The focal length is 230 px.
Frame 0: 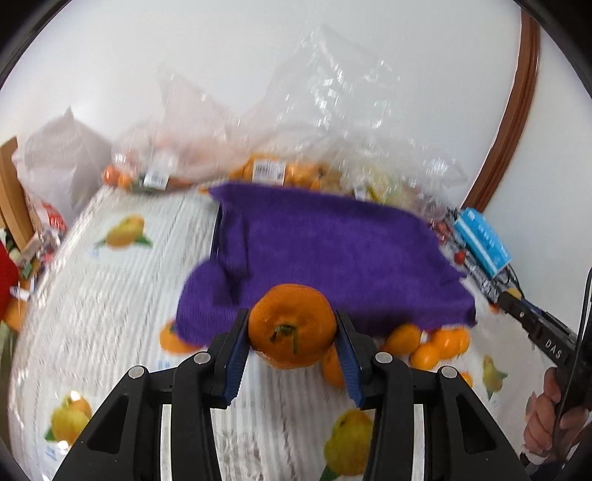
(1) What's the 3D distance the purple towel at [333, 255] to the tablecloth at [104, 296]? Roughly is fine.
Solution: 28 cm.
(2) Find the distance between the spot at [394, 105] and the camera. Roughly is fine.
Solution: 39 cm.
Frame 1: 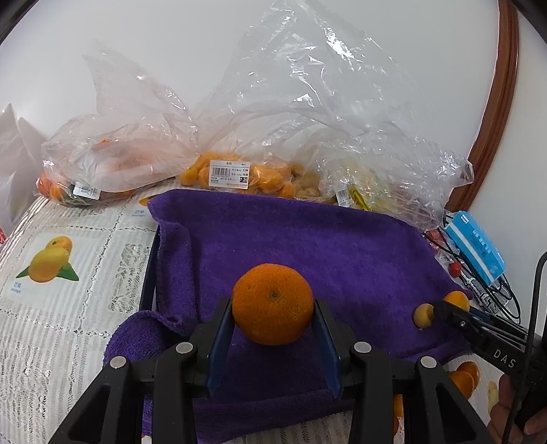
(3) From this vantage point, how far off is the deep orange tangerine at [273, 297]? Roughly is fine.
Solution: 10 cm.
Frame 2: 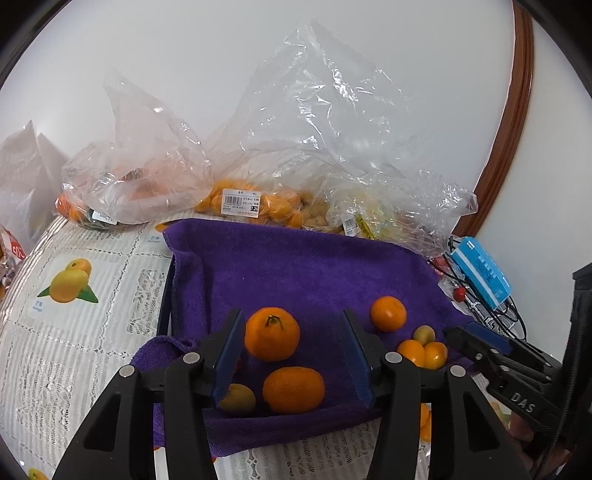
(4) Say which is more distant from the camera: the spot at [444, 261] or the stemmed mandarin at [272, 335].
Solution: The spot at [444, 261].
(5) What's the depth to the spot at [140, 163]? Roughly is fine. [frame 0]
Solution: 26 cm.
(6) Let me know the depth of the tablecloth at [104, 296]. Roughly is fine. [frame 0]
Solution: 17 cm.
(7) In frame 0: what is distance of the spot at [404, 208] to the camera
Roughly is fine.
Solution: 37 cm.
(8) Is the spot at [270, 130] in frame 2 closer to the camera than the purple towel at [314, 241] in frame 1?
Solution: Yes.
